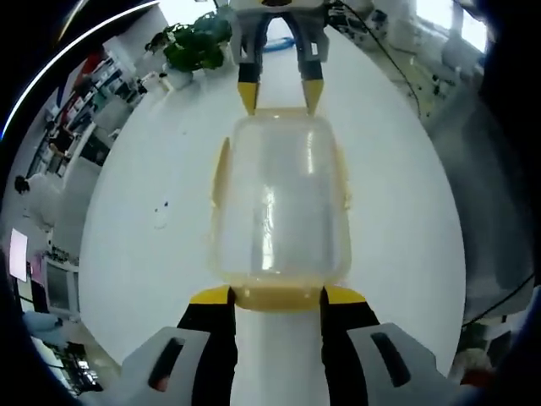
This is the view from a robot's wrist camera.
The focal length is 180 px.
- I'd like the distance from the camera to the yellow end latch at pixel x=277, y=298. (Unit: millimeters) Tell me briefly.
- That's 115 millimetres.
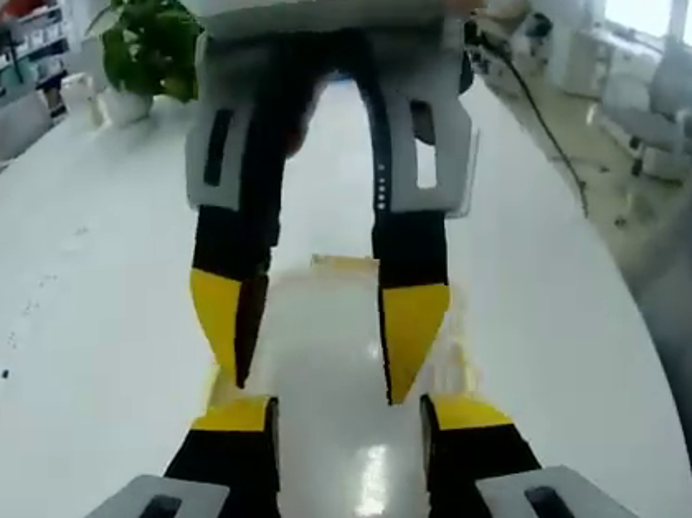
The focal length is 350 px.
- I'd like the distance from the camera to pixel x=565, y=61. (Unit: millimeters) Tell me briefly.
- That's 2503 millimetres.
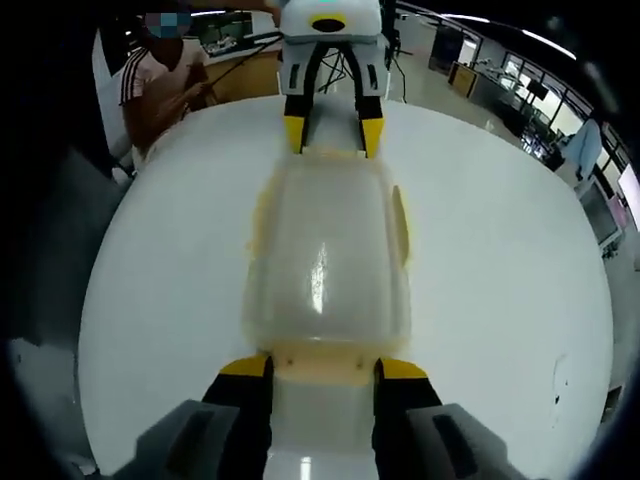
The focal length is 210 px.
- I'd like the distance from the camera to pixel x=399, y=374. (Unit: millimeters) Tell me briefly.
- That's 83 millimetres.
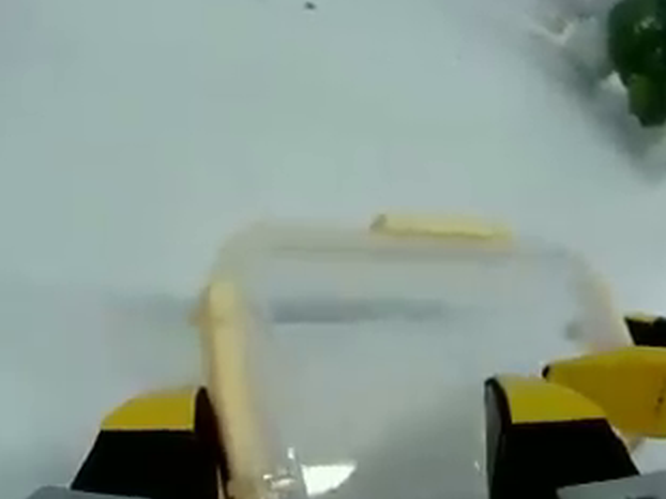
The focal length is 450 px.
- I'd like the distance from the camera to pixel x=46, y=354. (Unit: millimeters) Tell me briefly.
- That's 149 millimetres.
